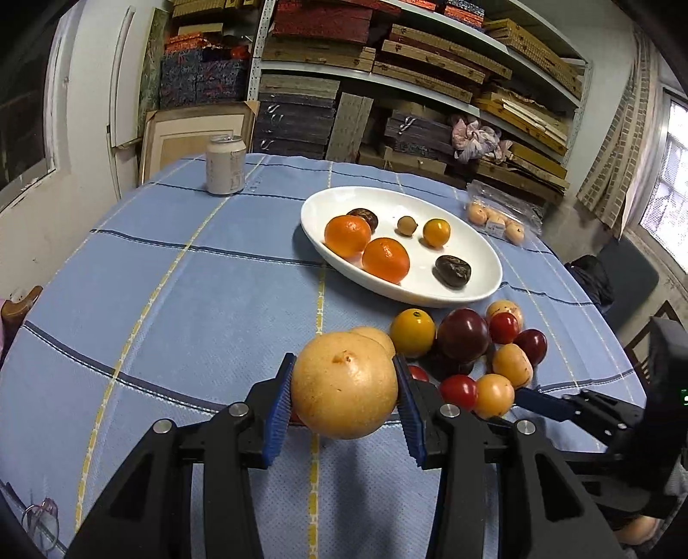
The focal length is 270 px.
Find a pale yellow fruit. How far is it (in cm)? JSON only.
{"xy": [342, 377], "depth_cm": 9.1}
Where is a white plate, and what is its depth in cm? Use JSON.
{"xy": [424, 257], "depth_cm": 32.0}
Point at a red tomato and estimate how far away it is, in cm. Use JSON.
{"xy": [459, 391], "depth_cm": 16.2}
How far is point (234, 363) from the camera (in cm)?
17.5
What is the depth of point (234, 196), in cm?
36.8
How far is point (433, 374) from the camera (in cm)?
19.9
